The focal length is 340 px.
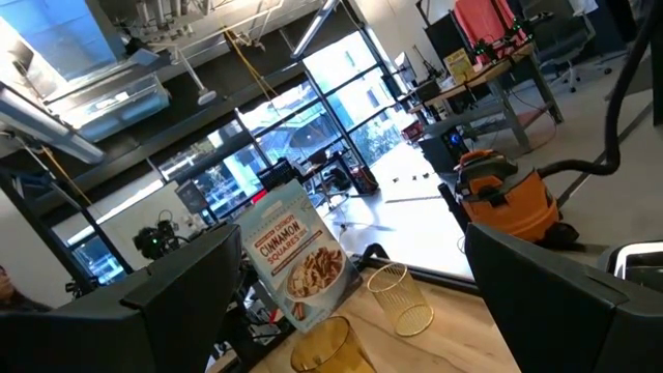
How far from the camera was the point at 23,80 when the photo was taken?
3.129 m

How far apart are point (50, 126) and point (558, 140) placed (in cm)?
477.9

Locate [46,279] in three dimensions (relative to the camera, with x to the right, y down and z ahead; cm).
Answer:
(-191.7, 62.8, 223.7)

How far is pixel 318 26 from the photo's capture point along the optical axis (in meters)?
4.986

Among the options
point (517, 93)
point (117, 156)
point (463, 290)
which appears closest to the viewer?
point (463, 290)

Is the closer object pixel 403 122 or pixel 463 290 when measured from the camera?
pixel 463 290

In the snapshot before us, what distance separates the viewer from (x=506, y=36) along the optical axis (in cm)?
307.9

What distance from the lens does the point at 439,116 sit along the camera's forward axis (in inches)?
153.50

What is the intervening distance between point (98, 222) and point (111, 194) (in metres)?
0.421

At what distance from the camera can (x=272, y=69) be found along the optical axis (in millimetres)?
4954

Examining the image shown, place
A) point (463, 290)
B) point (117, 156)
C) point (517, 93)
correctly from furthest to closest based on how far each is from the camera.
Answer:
point (117, 156), point (517, 93), point (463, 290)

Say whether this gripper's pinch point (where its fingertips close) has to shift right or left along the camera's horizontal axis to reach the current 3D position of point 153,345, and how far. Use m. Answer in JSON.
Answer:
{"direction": "left", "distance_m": 0.044}

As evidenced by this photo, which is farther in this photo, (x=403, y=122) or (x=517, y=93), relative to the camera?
(x=403, y=122)

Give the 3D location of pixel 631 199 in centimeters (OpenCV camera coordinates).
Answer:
(163.3, 7.5, 181.8)

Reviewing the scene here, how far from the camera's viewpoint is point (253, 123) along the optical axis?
486.2 cm

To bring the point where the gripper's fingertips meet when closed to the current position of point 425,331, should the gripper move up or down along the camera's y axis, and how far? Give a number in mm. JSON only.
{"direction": "down", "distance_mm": 226}

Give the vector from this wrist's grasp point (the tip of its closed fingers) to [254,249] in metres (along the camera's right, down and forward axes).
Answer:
(-0.189, 0.128, 0.668)

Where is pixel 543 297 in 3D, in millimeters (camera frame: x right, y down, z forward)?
(47, 25, 74)

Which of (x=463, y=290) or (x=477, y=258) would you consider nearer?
(x=477, y=258)

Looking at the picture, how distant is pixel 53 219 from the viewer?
151.56 inches

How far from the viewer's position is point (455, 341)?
20.05 inches

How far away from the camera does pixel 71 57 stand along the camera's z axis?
291.1 cm

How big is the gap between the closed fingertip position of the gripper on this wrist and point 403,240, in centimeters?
275.5

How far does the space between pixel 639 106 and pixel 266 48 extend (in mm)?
4345

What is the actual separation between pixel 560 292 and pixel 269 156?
492.6cm

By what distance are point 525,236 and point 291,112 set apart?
3733mm

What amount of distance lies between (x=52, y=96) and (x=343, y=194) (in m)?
3.488
